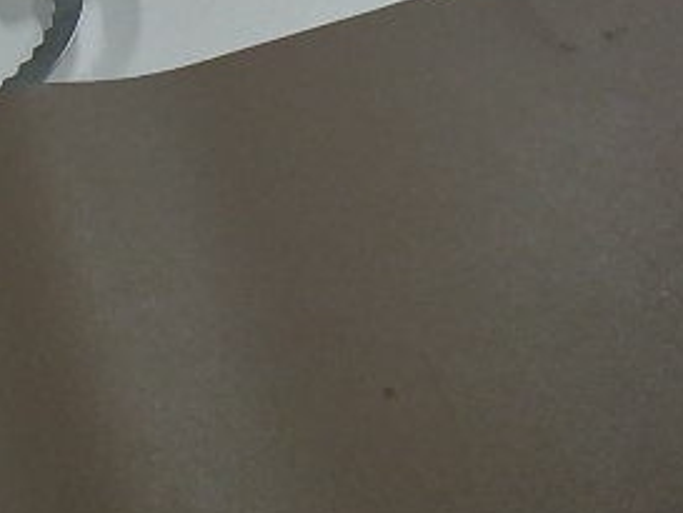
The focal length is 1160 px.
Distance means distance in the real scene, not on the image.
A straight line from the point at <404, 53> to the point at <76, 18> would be 19.5 centimetres long.
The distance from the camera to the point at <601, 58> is 32.2 centimetres.
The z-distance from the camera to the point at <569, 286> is 28.1 centimetres.
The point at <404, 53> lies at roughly 32.6 centimetres from the camera.
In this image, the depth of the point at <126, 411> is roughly 26.6 centimetres.
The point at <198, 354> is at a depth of 27.5 centimetres.
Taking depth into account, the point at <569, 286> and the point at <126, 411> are 10.9 centimetres apart.
